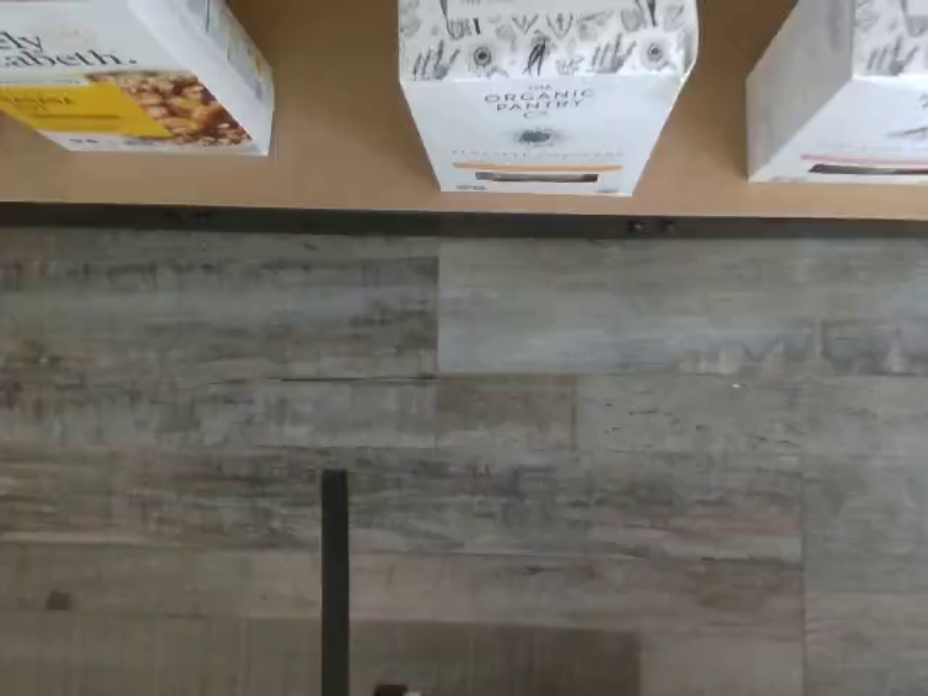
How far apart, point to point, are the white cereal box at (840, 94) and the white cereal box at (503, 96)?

Best guess: 0.146 m.

